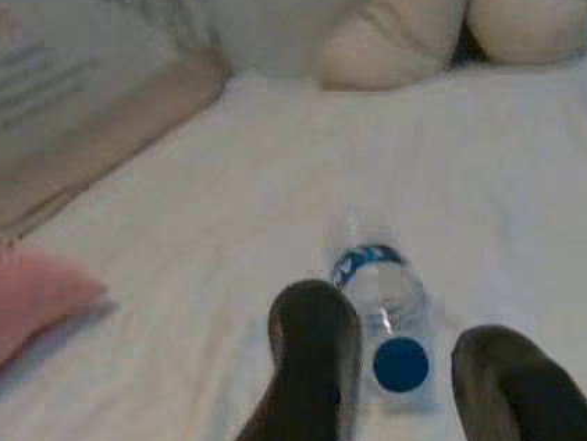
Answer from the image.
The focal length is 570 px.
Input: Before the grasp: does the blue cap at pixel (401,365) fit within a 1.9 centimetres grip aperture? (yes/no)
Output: no
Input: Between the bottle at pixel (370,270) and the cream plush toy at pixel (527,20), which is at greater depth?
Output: cream plush toy
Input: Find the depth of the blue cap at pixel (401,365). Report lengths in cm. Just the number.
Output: 31.2
